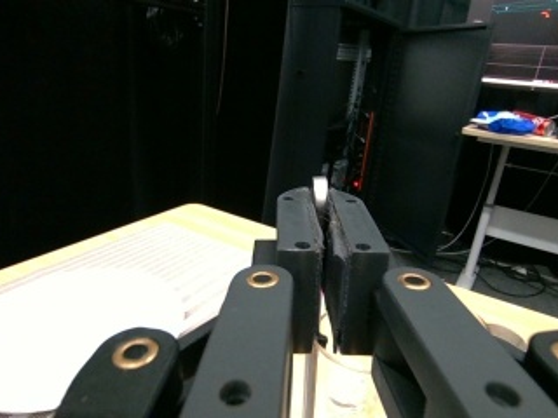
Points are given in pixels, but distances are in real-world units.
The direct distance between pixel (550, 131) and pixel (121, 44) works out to 5 feet.
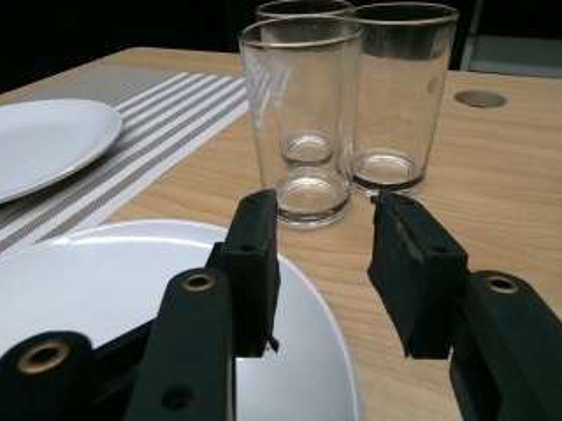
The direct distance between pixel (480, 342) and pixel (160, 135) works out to 1 foot.
